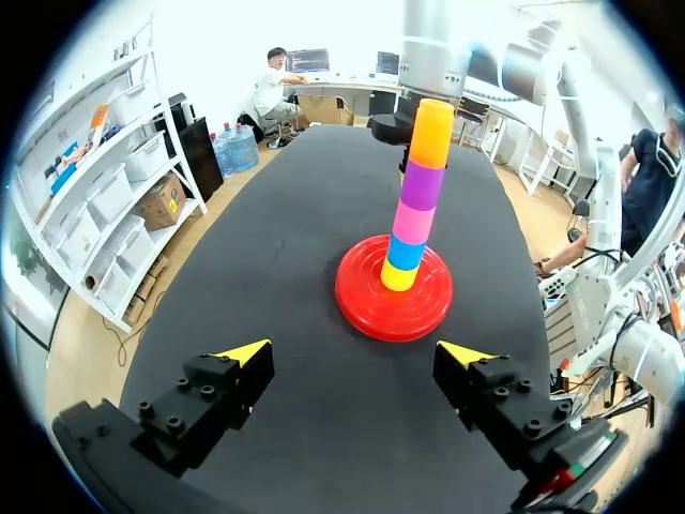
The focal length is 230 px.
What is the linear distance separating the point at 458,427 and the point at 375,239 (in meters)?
0.30

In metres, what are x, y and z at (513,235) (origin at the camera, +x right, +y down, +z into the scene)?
(0.368, -0.062, 0.422)

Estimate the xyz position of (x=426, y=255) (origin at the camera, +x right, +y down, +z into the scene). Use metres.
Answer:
(0.114, -0.010, 0.338)

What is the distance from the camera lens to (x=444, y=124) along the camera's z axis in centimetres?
14.3

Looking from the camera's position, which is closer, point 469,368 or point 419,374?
point 469,368

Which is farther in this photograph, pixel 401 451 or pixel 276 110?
pixel 276 110

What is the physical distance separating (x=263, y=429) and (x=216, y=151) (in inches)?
82.33

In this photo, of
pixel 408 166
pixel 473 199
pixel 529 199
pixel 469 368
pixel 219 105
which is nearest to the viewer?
pixel 469 368

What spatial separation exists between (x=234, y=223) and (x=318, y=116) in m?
1.55

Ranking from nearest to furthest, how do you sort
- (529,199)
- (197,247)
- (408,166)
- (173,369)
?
(408,166), (173,369), (197,247), (529,199)

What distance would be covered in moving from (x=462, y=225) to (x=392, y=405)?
14.33 inches

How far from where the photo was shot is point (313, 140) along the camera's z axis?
25.63 inches

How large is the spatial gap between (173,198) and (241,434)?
1575 mm

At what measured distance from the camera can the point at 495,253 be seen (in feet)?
1.25

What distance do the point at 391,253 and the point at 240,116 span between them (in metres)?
2.56

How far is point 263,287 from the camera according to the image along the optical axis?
0.32 m

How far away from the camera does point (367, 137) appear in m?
0.68

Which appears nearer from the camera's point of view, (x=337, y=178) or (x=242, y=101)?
(x=337, y=178)

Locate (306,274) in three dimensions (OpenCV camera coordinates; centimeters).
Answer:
(-7.0, 1.9, 33.7)

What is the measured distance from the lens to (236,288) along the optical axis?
31.3 cm

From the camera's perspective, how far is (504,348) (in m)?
0.26

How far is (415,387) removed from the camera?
0.24m

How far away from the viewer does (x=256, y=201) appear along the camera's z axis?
442 millimetres
